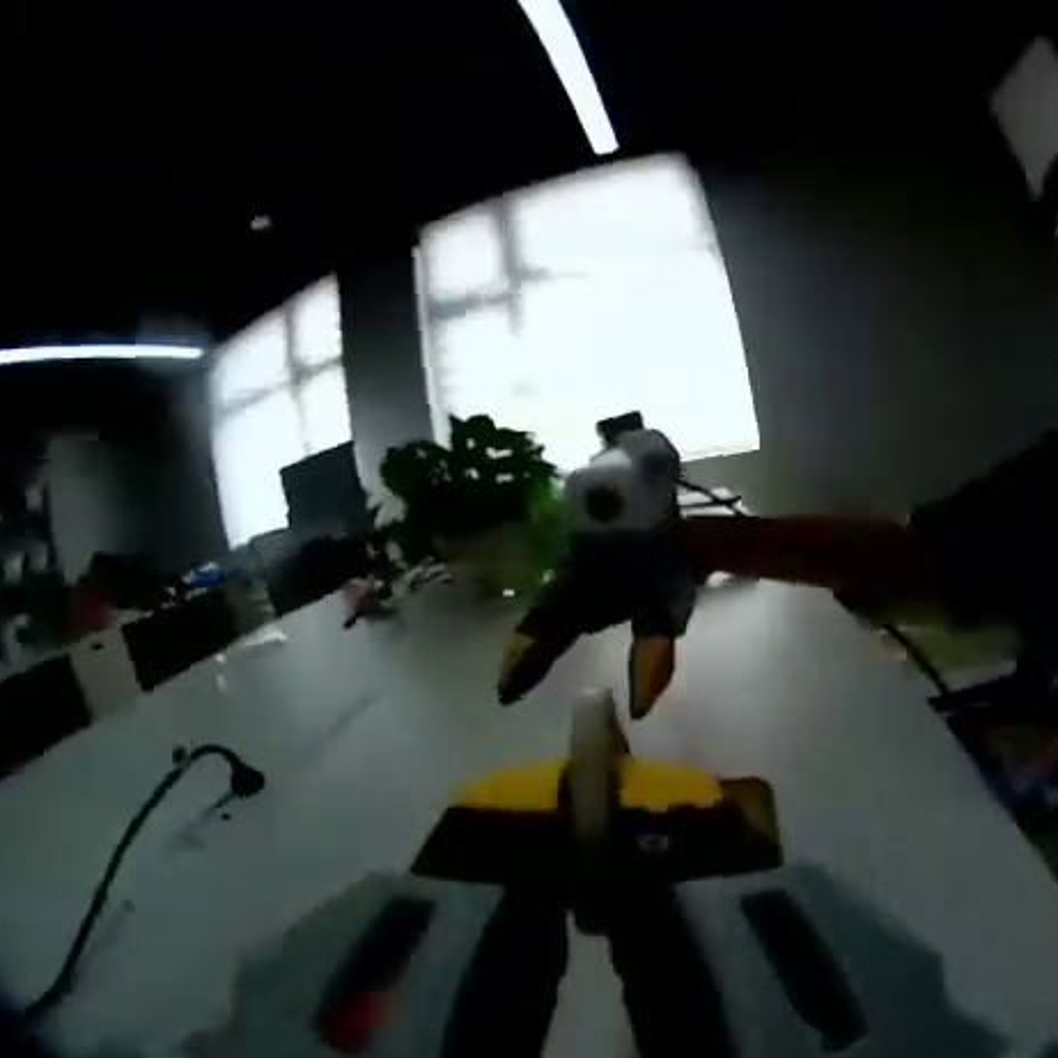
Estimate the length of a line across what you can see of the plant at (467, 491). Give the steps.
Actual span ≈ 23.0 cm
Opposite edges: (462, 421), (471, 536)
Apparent span = √((471 − 462)² + (536 − 421)²) = 115 px
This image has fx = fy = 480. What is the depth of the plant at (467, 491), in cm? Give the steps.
Depth = focal length × actual span / apparent span = 480 × 23.0 / 115 = 96.0 cm
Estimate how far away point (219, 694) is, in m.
0.567
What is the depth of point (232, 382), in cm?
291.9
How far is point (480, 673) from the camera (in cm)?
55.4
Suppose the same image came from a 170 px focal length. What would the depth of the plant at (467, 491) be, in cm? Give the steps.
Depth = focal length × actual span / apparent span = 170 × 23.0 / 115 = 34.0 cm
